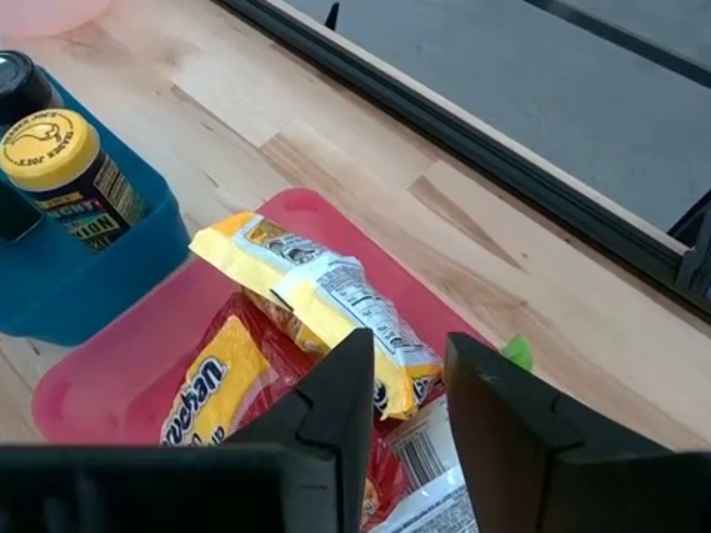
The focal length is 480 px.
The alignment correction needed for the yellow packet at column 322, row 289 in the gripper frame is 2.9 cm to the left and 2.1 cm down.
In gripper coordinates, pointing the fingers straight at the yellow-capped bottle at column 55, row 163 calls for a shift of 17.2 cm to the left and 2.0 cm up.
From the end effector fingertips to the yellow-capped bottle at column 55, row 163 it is 23.2 cm.
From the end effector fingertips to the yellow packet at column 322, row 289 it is 9.3 cm.
